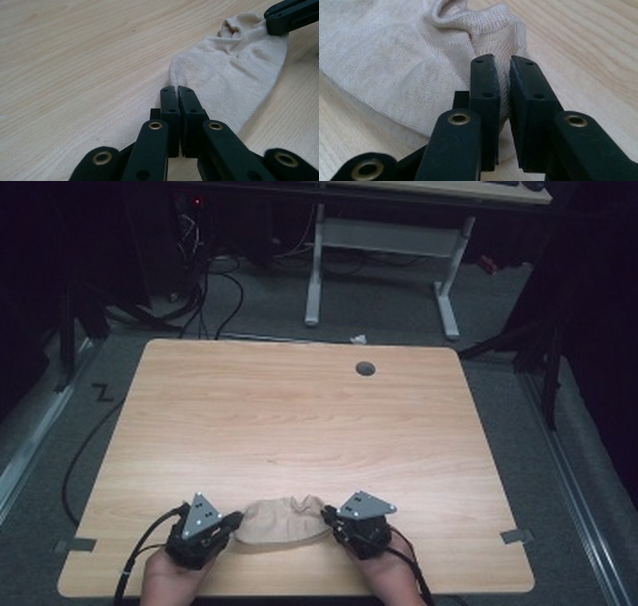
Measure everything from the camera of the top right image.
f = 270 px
<question>What's the depth to the point at x=504, y=175?
[A] 4.8 inches
[B] 7.3 inches</question>
<answer>[A]</answer>
<question>Find the distance between the point at x=509, y=47 and the sock at x=361, y=26.
[A] 1.6 inches
[B] 2.9 inches
[C] 0.9 inches
[D] 5.1 inches</question>
<answer>[B]</answer>
<question>I'd like to know the distance between the point at x=559, y=146 and the point at x=414, y=172.
[A] 1.0 inches
[B] 1.5 inches
[C] 0.6 inches
[D] 2.2 inches</question>
<answer>[B]</answer>
<question>How far away does the sock at x=361, y=26 sit from the point where this was shot?
[A] 1.1 inches
[B] 2.4 inches
[C] 5.1 inches</question>
<answer>[C]</answer>
<question>Quick one: depth of the point at x=509, y=47?
[A] 4.7 inches
[B] 2.4 inches</question>
<answer>[A]</answer>
<question>Checking: how far is the point at x=414, y=172 from my camera right now?
[A] 2.7 inches
[B] 1.3 inches</question>
<answer>[A]</answer>
<question>How far does the camera sit from the point at x=559, y=146?
[A] 22.8 inches
[B] 11.2 inches
[C] 2.7 inches
[D] 5.5 inches</question>
<answer>[C]</answer>
